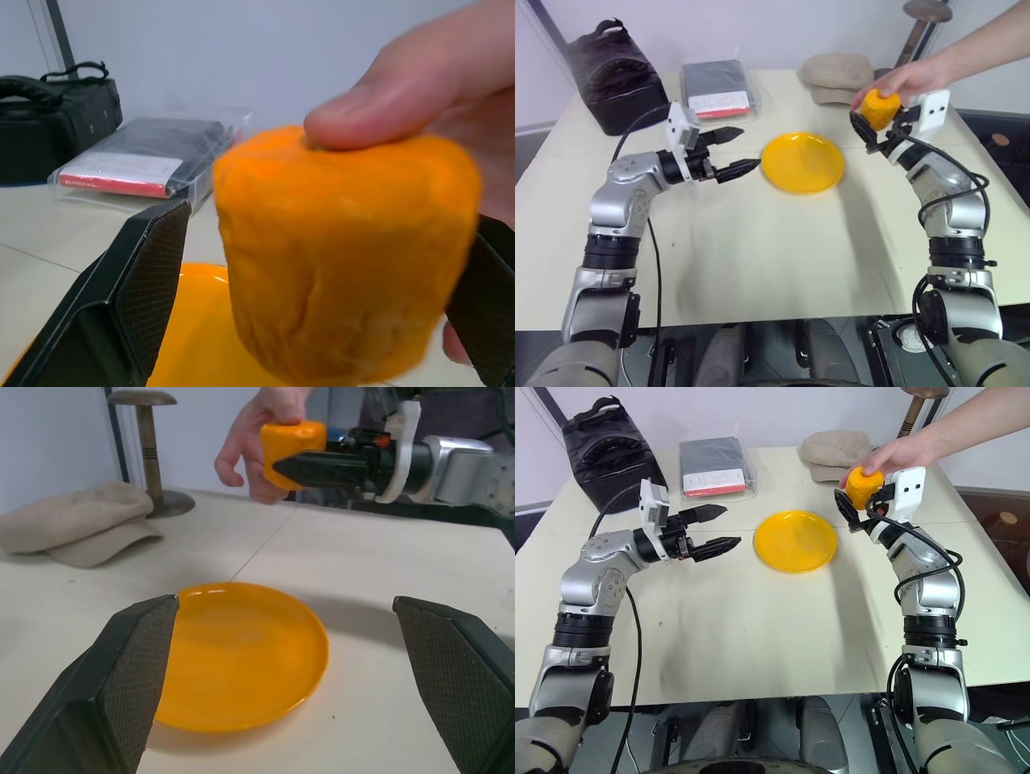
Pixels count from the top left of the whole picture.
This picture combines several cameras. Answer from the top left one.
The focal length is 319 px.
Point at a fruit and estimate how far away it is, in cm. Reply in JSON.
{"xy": [346, 258], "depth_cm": 6.2}
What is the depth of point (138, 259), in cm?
6.5
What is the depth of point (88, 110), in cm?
56.6
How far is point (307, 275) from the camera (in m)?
0.07
